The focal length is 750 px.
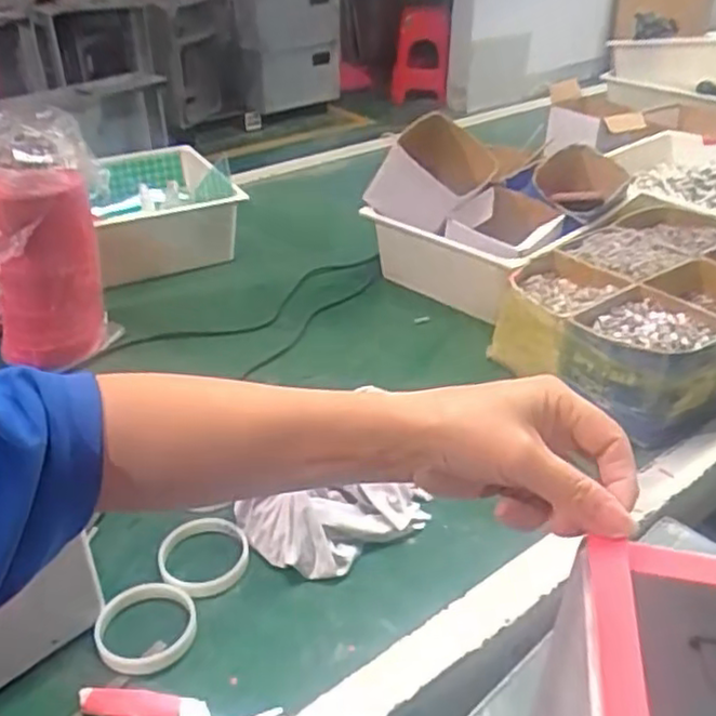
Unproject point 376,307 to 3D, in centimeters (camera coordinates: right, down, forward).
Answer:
(2.8, -7.6, 113.3)

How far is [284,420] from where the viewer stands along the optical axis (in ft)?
1.19

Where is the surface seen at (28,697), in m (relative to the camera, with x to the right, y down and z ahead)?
(-0.262, 0.270, 0.599)

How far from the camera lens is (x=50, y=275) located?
0.95 m

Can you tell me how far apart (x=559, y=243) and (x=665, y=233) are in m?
0.19

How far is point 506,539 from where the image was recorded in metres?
0.73

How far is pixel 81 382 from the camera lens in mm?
373

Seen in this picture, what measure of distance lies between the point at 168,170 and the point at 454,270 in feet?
1.83

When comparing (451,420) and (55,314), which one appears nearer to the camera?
(451,420)

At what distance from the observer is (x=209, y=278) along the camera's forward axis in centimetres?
112.7

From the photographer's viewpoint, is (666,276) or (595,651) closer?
(595,651)

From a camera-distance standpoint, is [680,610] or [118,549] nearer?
[680,610]

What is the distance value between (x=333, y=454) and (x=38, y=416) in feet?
0.46

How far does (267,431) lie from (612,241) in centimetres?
81.1

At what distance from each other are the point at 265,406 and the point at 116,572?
0.41 metres

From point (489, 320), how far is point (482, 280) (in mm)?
59

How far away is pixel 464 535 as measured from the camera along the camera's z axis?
2.451ft

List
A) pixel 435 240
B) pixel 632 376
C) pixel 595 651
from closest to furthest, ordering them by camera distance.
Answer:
pixel 595 651 → pixel 632 376 → pixel 435 240

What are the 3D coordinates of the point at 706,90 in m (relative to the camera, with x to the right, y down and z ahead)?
(0.800, -0.614, 1.726)

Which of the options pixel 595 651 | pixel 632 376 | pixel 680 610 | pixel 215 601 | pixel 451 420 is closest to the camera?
pixel 595 651

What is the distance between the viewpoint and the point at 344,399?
1.155 feet

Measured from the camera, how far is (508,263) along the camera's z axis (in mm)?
1029

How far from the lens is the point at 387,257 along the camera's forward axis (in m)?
1.13
